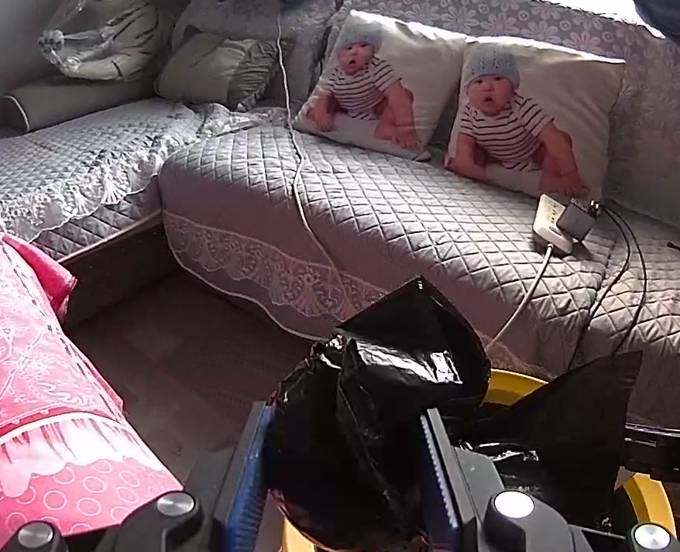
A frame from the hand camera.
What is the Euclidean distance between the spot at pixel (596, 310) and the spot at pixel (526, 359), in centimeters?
13.2 cm
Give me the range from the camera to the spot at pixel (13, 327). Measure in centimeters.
35.1 cm
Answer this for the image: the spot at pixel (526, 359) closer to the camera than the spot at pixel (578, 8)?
yes
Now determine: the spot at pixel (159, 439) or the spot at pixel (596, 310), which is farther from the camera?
the spot at pixel (159, 439)
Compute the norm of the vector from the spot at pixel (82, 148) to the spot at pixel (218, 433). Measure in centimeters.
86.6 cm
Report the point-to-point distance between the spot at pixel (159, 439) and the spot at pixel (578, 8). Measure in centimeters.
147.5 cm
